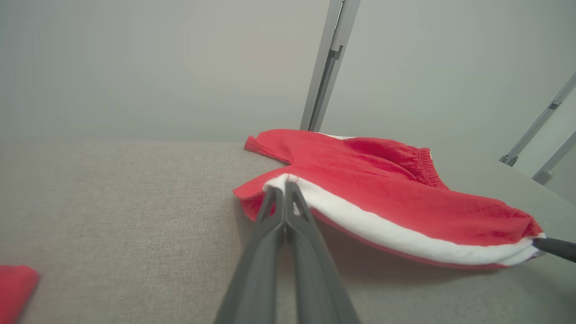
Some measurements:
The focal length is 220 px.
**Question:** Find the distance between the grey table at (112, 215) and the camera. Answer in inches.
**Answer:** 7.3 in.

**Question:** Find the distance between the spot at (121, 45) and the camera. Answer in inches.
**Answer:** 17.0 in.

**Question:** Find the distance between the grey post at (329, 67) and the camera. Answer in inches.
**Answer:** 22.9 in.

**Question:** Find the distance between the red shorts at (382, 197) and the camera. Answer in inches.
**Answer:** 9.3 in.

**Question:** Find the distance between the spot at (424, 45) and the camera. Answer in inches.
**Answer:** 23.3 in.

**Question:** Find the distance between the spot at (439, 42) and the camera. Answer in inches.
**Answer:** 23.5 in.

